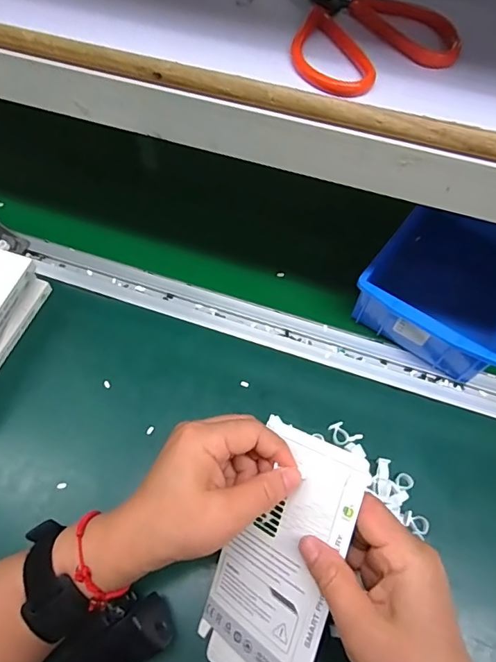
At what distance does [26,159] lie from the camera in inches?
23.52

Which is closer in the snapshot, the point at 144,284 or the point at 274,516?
the point at 274,516

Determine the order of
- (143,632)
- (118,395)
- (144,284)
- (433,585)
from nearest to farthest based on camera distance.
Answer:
(433,585)
(143,632)
(118,395)
(144,284)

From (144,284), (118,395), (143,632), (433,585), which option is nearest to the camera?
(433,585)

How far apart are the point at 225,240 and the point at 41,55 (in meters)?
0.438

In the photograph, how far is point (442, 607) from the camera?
24.6cm

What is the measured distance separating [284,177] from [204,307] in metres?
0.304

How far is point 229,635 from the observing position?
0.311 m

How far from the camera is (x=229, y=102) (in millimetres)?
277

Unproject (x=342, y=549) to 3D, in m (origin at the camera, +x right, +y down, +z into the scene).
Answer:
(0.056, 0.131, 0.277)

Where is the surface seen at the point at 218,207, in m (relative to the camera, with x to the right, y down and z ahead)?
(-0.046, -0.189, 0.701)

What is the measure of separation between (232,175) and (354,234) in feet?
0.655

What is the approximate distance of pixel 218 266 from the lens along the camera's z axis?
2.368 feet

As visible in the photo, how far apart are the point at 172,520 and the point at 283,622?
10.6 cm

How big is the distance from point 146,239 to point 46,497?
429mm

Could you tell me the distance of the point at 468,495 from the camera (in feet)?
1.240

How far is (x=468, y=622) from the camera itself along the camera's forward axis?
342 mm

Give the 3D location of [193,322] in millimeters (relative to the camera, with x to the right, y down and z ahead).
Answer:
(-53, -9, 443)

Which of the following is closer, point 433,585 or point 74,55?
point 433,585

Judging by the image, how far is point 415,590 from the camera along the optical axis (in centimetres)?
24.7

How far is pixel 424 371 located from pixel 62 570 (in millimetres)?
341

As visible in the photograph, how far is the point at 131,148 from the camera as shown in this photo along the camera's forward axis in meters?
0.647

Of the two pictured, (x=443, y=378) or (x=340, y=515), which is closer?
(x=340, y=515)
